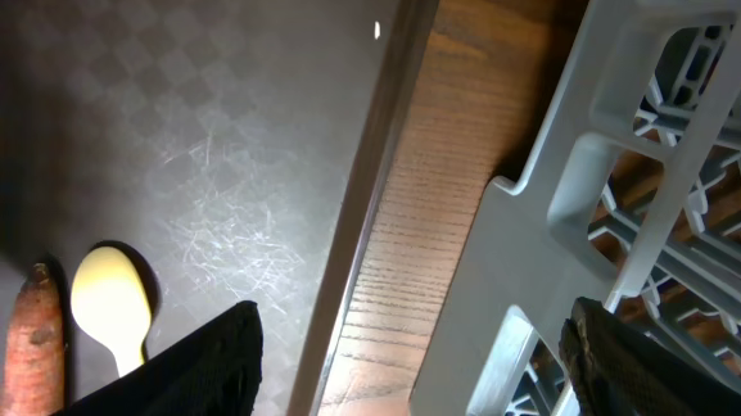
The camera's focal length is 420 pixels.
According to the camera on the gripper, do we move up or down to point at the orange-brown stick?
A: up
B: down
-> B
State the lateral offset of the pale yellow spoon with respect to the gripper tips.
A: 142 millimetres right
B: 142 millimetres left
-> B
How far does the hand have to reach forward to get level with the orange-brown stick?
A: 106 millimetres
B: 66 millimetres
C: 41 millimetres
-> B
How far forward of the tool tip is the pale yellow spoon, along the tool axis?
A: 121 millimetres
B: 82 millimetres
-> B
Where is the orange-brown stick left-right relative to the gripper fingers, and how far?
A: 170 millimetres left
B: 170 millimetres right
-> A
